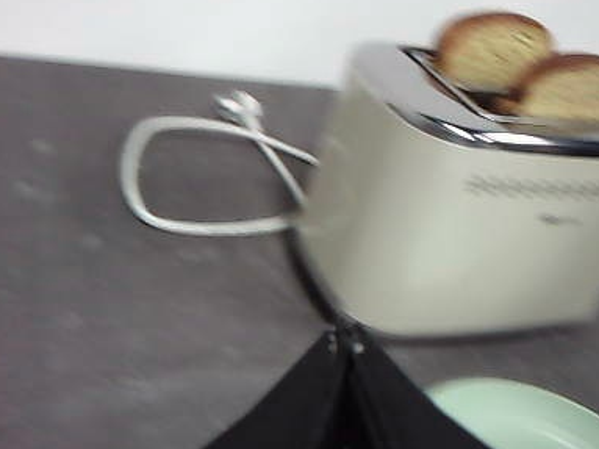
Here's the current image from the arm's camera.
[request] Tell me how much farther the gripper must advance to line up with the toaster near (490, 219).
[reply] Approximately 30.3cm.
[request] The plate near (559, 435) — how far ahead of the fingertips along the approach axis?
[reply] Approximately 26.6cm.
[request] In the eye-in-hand camera, how far vertically is the plate near (559, 435) from the gripper's approach line?
[reply] 23.1cm down.
[request] Would a move to the left bring the gripper in line with the plate near (559, 435)?
[reply] No.
[request] Align with the toaster near (490, 219): left or right?
[reply] Right.
